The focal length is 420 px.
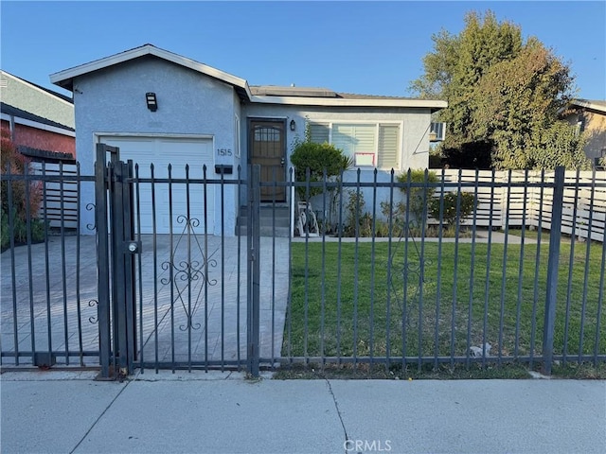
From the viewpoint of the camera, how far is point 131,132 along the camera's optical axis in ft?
31.9

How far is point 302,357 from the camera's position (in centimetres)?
341

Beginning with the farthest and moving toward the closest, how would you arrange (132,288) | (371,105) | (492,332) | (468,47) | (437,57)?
(437,57), (468,47), (371,105), (492,332), (132,288)

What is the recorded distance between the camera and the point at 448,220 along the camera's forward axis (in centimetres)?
1141

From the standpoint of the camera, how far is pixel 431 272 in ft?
22.0

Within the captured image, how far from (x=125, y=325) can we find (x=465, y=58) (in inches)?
775

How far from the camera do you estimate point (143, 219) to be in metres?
10.2

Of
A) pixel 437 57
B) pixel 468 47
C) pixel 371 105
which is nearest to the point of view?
pixel 371 105

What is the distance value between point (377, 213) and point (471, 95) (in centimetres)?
1004

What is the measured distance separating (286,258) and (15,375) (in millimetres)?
4939

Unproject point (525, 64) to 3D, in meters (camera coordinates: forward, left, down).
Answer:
(15.01, -7.96, -5.80)

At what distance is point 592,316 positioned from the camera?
15.6 feet

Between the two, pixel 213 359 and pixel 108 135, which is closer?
pixel 213 359

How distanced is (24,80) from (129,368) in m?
17.3

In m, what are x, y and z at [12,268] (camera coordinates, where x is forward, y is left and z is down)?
(3.36, 2.32, 0.33)

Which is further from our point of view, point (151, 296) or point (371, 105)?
point (371, 105)

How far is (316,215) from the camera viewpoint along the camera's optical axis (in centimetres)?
1132

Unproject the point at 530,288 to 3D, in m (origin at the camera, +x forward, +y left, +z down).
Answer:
(5.88, -3.19, 0.87)

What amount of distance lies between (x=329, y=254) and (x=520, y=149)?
1115 cm

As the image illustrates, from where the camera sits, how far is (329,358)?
3.42 meters

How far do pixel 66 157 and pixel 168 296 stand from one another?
8.86 meters

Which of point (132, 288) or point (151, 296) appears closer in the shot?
point (132, 288)

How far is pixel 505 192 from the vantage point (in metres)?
13.1
